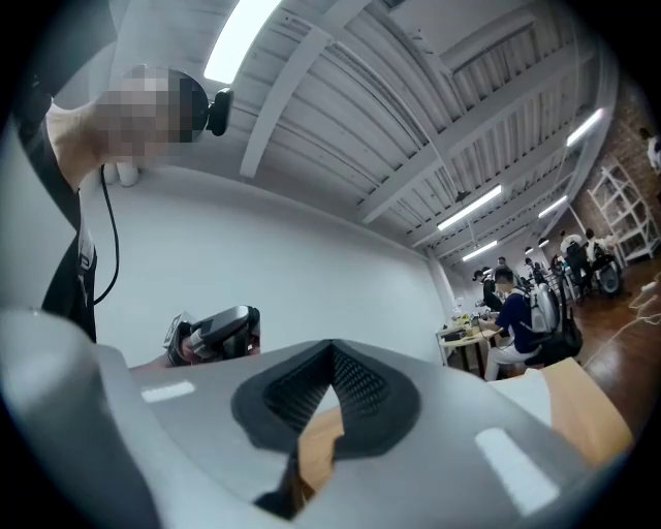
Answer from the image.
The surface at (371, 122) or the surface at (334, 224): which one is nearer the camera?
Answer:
The surface at (371, 122).
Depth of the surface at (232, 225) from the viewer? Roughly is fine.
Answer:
4 feet.
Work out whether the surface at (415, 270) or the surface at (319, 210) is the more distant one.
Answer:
The surface at (415, 270).
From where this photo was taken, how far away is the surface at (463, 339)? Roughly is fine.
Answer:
5 feet.
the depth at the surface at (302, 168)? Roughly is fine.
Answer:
5 feet.
